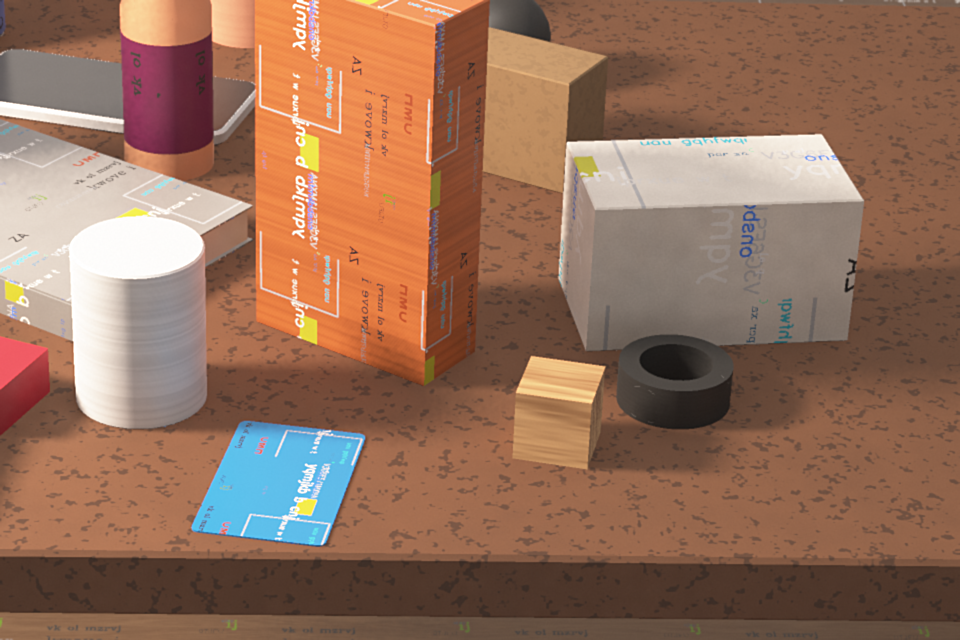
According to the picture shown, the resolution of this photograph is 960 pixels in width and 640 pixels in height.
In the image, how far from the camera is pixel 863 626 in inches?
82.02

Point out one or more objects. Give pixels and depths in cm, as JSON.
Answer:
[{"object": "card", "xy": [280, 484], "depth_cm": 104.8}]

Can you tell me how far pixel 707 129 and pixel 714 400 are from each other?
30.6 centimetres

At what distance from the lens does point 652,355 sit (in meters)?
1.125

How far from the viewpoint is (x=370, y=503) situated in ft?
3.410

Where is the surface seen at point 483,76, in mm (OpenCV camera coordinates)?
(1, -102, 1084)

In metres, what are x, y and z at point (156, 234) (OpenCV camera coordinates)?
(-0.135, -0.036, 1.081)

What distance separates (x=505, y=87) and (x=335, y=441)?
0.277 metres

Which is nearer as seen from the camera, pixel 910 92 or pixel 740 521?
pixel 740 521

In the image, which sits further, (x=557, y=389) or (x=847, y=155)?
(x=847, y=155)

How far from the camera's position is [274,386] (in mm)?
1118

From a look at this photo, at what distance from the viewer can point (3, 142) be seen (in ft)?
4.202

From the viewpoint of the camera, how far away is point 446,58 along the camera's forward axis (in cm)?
105.6

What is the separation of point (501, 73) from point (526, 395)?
27.4cm

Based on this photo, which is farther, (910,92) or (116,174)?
(910,92)

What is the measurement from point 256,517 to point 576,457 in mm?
137

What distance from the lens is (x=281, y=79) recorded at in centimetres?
110.2

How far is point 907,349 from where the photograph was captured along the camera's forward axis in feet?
3.835
